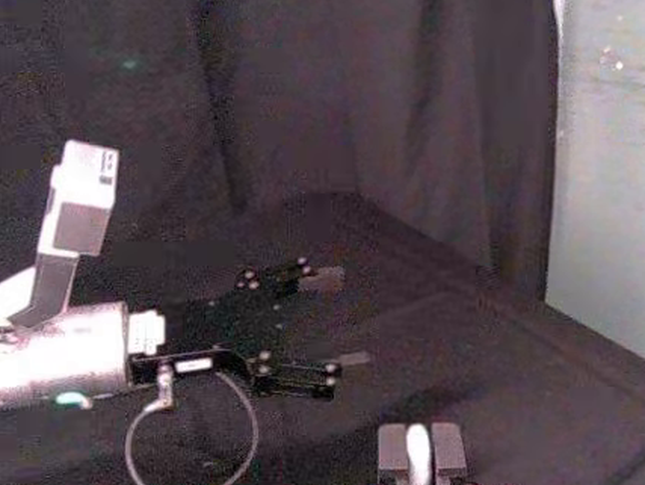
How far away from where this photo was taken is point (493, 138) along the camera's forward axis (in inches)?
35.11

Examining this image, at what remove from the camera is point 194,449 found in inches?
18.65

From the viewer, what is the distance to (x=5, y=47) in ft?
2.236

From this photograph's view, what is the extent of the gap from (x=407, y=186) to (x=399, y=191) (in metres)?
0.014

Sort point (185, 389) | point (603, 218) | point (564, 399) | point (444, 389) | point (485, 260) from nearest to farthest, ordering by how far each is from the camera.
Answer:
point (564, 399) < point (444, 389) < point (185, 389) < point (603, 218) < point (485, 260)

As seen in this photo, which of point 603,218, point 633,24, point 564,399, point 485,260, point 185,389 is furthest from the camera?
point 485,260

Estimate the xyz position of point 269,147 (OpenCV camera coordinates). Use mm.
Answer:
(-75, -138, 867)

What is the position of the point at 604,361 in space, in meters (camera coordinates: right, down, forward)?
(0.247, 0.105, 0.502)

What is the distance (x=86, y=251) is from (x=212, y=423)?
24.1cm

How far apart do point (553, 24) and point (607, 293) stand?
1.367 feet

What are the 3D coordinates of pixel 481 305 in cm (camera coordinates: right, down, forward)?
(16.3, 6.5, 60.0)

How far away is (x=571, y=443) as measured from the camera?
43.4 centimetres

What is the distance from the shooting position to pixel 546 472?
41.8 cm

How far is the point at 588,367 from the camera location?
1.638ft

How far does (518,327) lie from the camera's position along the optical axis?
22.07 inches

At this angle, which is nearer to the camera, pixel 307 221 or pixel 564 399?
pixel 564 399

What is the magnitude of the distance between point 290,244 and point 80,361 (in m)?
0.434

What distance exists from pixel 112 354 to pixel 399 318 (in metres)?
0.308

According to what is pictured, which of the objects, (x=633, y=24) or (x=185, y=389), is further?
(x=633, y=24)

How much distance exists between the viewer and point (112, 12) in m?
0.700

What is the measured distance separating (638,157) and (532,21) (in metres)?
0.239

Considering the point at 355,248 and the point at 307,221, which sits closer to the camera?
the point at 355,248

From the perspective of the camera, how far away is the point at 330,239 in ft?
2.554
